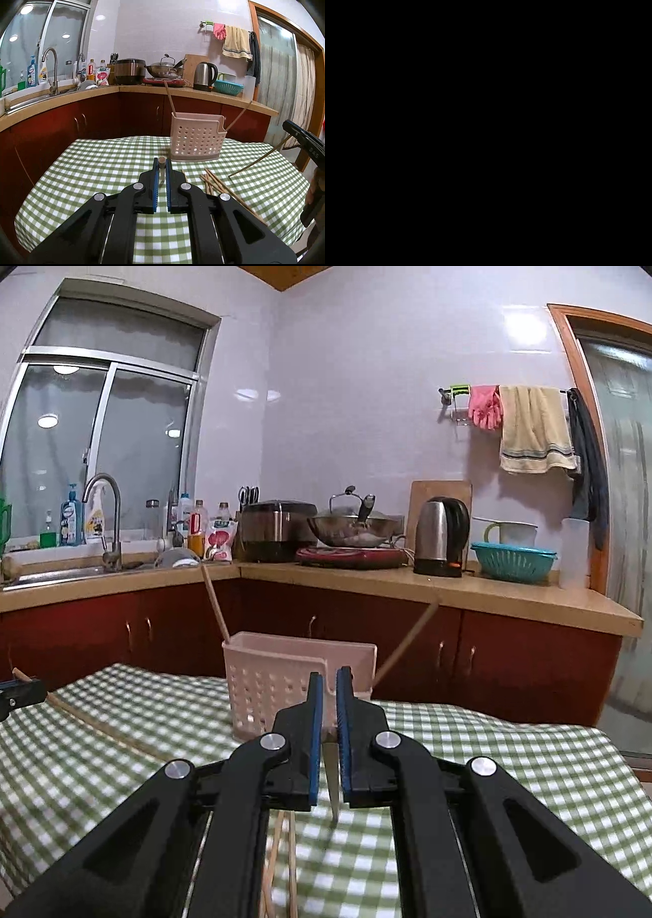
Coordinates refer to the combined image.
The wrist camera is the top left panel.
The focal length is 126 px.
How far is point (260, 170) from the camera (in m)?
0.343
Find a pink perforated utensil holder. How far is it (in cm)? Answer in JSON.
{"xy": [196, 140], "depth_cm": 37.2}
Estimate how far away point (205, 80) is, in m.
0.853
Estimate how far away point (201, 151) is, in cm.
39.2
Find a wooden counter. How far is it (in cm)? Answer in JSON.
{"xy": [203, 93], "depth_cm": 69.8}
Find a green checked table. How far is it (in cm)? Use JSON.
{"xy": [102, 162], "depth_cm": 35.8}
